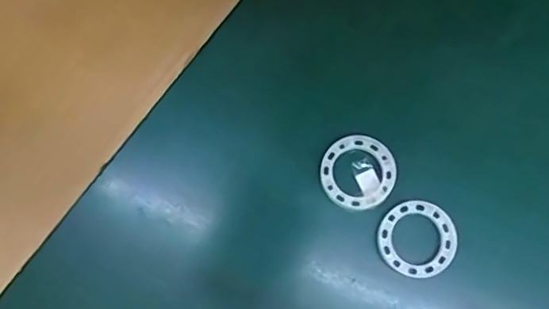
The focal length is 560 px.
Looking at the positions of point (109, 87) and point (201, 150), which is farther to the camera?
point (201, 150)

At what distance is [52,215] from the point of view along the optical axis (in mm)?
274

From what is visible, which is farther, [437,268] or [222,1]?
[222,1]

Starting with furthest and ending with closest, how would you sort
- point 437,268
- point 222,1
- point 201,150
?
point 201,150 > point 222,1 > point 437,268

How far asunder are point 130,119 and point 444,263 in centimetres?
17.1

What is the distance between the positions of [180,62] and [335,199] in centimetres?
10.7

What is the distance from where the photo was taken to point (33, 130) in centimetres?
28.3

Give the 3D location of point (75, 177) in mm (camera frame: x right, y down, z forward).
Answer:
(-99, 11, 279)

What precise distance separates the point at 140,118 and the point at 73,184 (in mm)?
47

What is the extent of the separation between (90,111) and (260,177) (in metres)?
0.238

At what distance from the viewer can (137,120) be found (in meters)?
0.286

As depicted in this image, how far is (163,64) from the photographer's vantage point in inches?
11.44

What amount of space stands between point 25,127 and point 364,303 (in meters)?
0.392

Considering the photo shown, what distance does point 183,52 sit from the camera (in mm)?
292

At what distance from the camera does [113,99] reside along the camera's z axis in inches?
11.42

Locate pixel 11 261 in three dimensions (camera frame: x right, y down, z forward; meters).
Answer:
(-0.127, 0.051, 0.269)

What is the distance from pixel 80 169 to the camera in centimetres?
28.0

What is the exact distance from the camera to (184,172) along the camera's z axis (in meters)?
0.504

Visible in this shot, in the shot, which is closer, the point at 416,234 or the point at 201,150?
the point at 416,234

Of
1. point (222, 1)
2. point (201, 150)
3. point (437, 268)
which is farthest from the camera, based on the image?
point (201, 150)

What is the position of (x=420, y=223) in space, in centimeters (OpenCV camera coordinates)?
(7.3, 3.5, 28.1)

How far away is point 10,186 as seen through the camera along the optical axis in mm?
275
